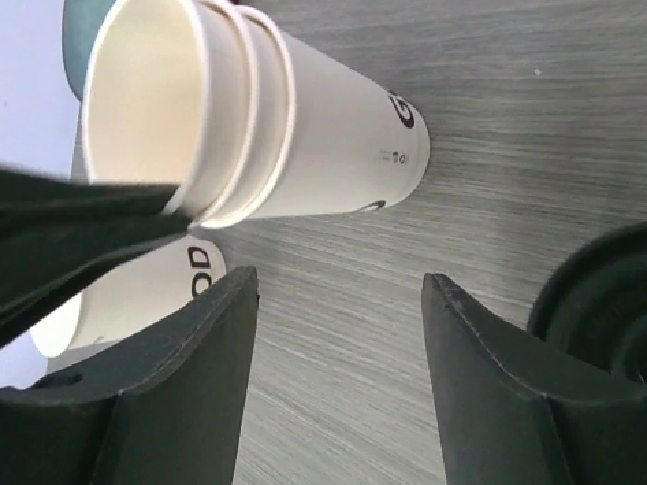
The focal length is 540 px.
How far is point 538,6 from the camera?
0.235 meters

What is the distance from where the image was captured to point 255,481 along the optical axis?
1.195 feet

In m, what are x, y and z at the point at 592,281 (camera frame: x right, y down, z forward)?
(0.078, 0.011, 0.151)

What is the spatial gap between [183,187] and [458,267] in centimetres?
14.3

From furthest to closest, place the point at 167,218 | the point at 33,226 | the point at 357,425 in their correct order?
the point at 357,425, the point at 167,218, the point at 33,226

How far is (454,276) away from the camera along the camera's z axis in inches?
10.34

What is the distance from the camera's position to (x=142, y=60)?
0.218 metres

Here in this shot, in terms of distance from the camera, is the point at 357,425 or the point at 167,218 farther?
the point at 357,425

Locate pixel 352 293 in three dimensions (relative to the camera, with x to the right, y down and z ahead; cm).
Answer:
(1.7, 2.9, 30.9)

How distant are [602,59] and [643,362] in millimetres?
134

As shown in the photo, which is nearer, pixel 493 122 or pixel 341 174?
pixel 341 174

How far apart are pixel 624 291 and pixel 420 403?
0.149 metres

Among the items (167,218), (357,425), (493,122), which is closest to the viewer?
(167,218)

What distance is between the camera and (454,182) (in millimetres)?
264

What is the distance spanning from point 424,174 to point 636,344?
0.150m

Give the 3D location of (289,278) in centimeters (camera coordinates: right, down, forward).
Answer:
(-2.2, 2.3, 34.7)

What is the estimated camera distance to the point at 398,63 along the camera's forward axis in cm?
29.0

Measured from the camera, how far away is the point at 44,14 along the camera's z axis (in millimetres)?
616

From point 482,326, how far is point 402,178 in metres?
0.172

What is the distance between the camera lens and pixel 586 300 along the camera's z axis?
5.95 inches

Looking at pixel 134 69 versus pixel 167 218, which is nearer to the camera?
pixel 167 218

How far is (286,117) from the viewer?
0.192 metres

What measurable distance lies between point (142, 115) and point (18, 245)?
10.7cm
